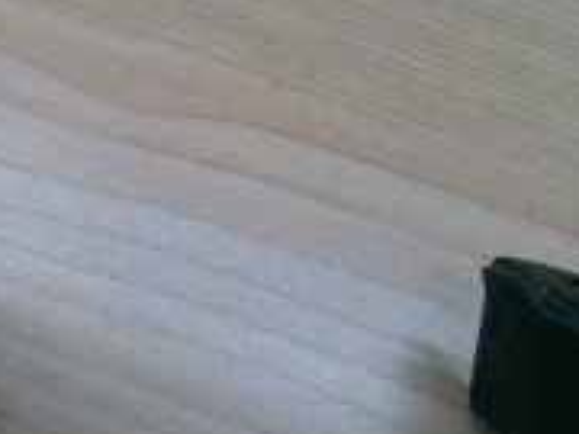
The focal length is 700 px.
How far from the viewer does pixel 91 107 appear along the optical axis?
5.01 inches

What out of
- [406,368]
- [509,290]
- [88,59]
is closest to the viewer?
[509,290]

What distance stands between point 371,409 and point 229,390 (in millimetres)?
21

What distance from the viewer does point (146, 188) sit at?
12.0 centimetres

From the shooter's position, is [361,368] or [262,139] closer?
[361,368]

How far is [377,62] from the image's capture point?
145 millimetres

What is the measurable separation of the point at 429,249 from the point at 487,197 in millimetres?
16

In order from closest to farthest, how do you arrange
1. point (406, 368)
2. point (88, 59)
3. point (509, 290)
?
1. point (509, 290)
2. point (406, 368)
3. point (88, 59)

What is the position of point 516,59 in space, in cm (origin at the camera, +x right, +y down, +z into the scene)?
(4.3, -3.1, 15.1)

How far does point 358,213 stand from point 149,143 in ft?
0.13

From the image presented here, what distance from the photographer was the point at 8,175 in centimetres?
11.6

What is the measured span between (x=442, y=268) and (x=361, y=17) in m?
0.06

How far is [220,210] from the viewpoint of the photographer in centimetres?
12.0

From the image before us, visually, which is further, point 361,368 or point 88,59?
point 88,59

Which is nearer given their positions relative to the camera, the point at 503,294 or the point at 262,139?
the point at 503,294

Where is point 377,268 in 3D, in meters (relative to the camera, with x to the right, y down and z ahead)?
(0.014, 0.009, 0.120)

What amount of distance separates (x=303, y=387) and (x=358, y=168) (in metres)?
0.04

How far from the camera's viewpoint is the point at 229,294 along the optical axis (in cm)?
11.2

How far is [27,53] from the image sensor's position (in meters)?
0.13

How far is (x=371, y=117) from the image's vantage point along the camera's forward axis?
13.7 centimetres

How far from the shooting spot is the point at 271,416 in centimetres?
10.3

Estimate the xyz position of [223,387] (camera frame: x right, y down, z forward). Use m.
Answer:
(-0.010, 0.026, 0.104)

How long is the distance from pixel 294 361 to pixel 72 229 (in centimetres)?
4.2
